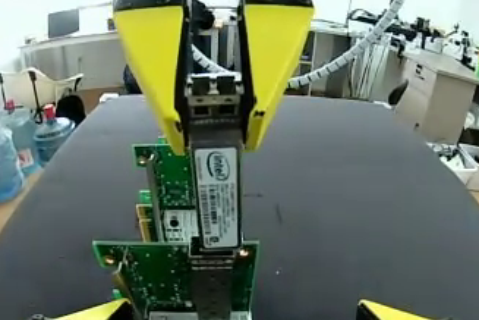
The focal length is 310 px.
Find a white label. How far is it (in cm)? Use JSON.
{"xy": [217, 178], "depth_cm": 9.9}
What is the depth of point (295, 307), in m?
0.257
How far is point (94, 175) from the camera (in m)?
0.404
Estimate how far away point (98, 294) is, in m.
0.252
